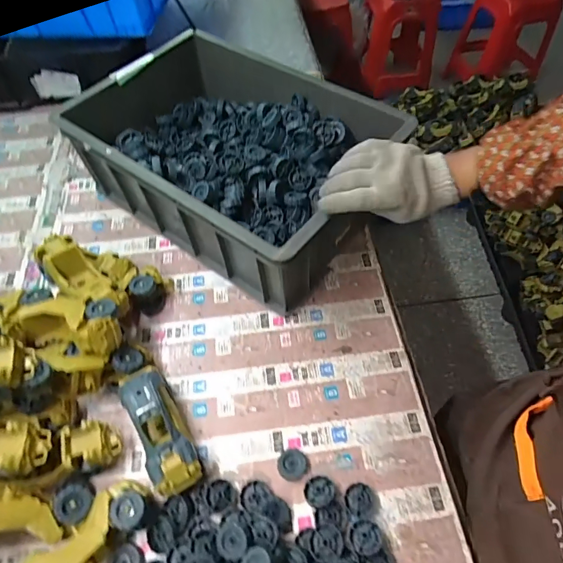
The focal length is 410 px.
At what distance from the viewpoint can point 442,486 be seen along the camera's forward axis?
1.661ft

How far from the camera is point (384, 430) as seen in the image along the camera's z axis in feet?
1.795

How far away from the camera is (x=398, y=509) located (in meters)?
0.496

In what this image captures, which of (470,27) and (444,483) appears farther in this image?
(470,27)

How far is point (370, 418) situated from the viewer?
1.833 feet

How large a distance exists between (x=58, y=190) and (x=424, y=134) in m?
1.148

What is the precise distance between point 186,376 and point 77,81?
763 mm

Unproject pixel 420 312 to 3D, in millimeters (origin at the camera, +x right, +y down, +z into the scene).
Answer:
(484, 110, 1403)

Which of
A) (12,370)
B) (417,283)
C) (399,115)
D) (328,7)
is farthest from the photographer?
(417,283)

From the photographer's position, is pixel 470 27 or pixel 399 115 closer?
pixel 399 115

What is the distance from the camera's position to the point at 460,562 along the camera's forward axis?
18.18 inches

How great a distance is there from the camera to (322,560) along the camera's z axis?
44.9cm

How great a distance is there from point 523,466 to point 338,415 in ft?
0.792

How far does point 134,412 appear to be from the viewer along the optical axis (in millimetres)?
499

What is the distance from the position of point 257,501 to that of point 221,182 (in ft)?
1.622

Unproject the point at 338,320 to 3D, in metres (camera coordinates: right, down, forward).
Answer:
(0.092, 0.063, 0.650)

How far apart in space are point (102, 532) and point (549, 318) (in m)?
1.180

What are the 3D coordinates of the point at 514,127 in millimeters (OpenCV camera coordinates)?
(259, -171, 450)

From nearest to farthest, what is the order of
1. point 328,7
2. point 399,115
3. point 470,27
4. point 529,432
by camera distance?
1. point 529,432
2. point 399,115
3. point 328,7
4. point 470,27

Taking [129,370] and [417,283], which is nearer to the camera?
[129,370]

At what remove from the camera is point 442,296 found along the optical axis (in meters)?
1.425

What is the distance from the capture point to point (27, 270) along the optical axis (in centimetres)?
72.7

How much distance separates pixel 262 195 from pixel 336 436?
399mm
